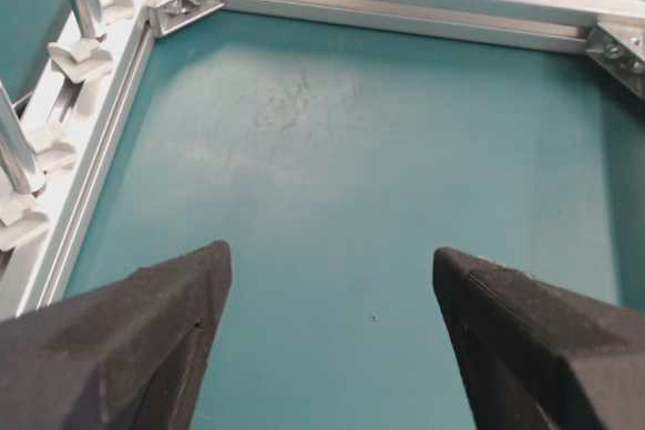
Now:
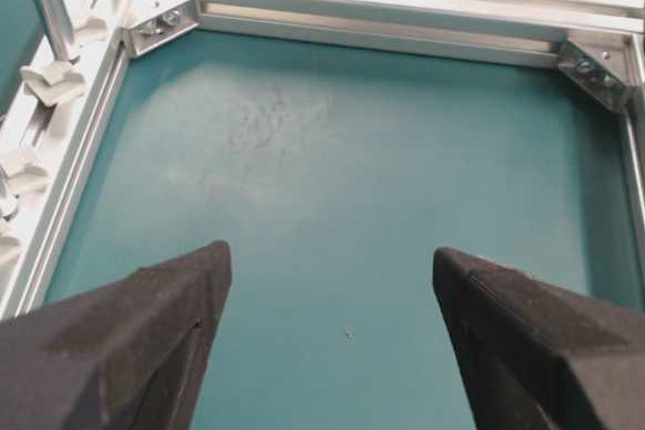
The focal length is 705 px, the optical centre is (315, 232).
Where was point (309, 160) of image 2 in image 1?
[335, 142]
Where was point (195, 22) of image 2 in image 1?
[221, 2]
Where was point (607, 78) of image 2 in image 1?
[637, 64]
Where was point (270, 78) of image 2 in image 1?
[296, 59]
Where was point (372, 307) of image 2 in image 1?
[398, 291]
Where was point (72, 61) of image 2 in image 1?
[99, 39]
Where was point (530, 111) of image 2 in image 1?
[557, 97]
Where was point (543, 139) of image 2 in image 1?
[571, 125]
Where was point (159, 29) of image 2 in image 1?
[184, 9]
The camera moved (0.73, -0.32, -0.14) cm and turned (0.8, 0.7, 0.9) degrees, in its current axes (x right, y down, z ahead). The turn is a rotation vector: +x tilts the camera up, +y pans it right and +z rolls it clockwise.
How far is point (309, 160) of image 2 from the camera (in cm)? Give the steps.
In image 1: (335, 142)
Lens distortion: small
With the camera's turn undone = (335, 142) rotated by (-0.8, -0.7, -0.9) degrees = (325, 152)
Shift in x = 325 - 309 = 16 px
Pixels from centre = 325 - 315 = 10 px
Depth = (focal length * move right - pixels from centre * move ahead) / shift = (705 * 0.73 - 10 * (-0.14)) / 16 = (514.65 - (-1.4)) / 16 = 516.05 / 16 = 32.3 cm
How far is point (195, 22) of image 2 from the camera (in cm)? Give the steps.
In image 1: (221, 2)
Lens distortion: small
With the camera's turn undone = (221, 2) rotated by (-0.8, -0.7, -0.9) degrees = (209, 14)
Shift in x = 209 - 195 = 14 px
Pixels from centre = 209 - 315 = -106 px
Depth = (focal length * move right - pixels from centre * move ahead) / shift = (705 * 0.73 - (-106) * (-0.14)) / 14 = (514.65 - 14.84) / 14 = 499.81 / 14 = 35.7 cm
